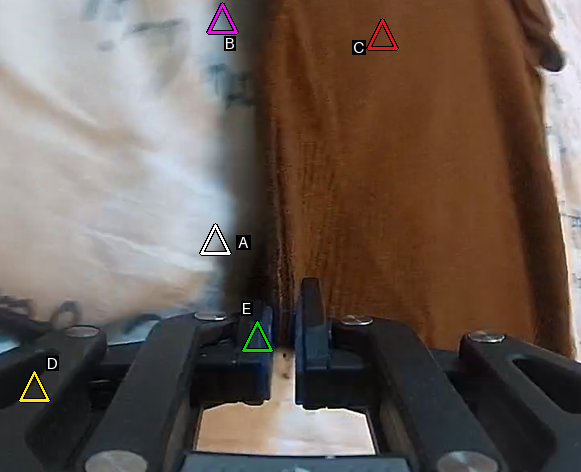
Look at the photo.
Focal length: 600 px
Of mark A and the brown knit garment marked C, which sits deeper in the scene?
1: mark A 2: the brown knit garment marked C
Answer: 2
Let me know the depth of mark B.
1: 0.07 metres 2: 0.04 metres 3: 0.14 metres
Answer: 3
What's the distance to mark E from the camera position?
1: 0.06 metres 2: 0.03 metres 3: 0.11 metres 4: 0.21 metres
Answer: 3
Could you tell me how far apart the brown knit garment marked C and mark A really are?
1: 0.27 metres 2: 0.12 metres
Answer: 2
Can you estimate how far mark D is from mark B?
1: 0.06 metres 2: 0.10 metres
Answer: 2
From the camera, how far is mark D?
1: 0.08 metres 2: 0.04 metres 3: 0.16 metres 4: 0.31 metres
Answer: 1
